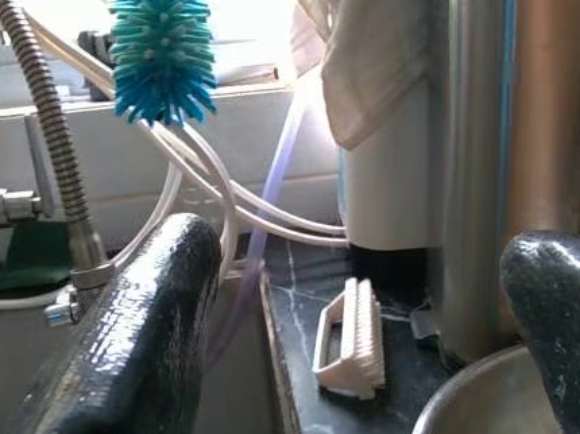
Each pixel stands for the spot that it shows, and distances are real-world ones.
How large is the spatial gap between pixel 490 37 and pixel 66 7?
0.341 m

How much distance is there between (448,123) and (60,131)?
198mm

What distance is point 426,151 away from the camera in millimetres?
322

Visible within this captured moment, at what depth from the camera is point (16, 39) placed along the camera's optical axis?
0.936 feet

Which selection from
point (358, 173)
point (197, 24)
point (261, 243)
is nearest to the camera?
point (197, 24)

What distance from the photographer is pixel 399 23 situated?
0.295 metres

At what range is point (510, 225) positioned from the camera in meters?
0.236

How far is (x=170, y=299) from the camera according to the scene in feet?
0.233

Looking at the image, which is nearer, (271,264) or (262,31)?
(271,264)

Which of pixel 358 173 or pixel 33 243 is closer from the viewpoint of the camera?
pixel 358 173

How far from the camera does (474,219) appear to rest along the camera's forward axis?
242 mm

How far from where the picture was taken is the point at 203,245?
0.088m

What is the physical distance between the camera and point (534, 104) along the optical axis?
8.55 inches

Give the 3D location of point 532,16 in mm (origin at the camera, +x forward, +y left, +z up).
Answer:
(208, -93, 77)

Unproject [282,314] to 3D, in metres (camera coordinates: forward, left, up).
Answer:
(0.341, 0.004, -0.061)

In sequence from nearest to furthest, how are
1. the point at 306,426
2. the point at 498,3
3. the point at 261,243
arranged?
the point at 498,3 < the point at 306,426 < the point at 261,243

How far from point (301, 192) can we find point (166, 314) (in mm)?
372

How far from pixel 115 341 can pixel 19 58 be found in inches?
10.79

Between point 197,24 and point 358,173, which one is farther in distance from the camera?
point 358,173

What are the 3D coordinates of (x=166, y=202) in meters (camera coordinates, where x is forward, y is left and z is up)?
(0.430, 0.098, 0.012)

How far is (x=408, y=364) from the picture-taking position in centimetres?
27.5

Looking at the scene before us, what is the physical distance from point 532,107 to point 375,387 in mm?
142

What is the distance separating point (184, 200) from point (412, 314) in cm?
21.0
